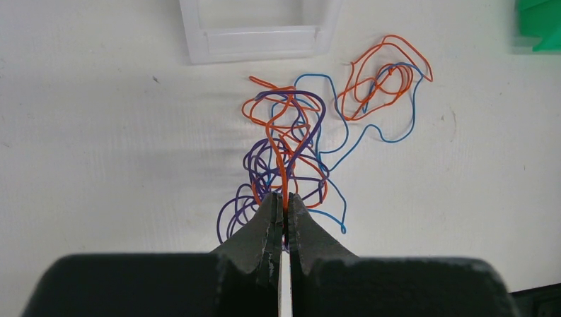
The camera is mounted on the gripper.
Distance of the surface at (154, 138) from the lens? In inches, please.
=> ~10.8 inches
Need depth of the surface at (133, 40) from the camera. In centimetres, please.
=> ~26.3 centimetres
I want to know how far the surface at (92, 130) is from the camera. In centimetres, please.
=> ~26.3 centimetres
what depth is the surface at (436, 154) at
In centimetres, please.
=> ~34.1 centimetres
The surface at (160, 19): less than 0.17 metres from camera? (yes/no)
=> No
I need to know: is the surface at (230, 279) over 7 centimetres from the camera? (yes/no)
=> No
